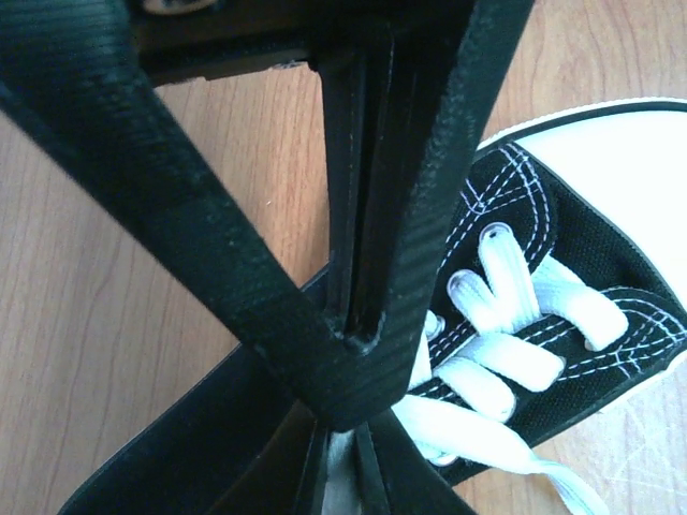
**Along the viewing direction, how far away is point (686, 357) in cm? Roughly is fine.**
roughly 14 cm

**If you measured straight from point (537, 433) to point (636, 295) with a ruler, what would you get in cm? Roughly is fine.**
roughly 4 cm

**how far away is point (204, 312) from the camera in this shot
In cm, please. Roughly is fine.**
roughly 17 cm

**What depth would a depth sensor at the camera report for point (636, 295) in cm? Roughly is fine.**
roughly 10 cm

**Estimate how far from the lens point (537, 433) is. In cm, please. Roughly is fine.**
roughly 11 cm

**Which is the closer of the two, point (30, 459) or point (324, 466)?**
point (324, 466)

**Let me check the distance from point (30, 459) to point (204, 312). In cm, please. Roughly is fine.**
roughly 9 cm

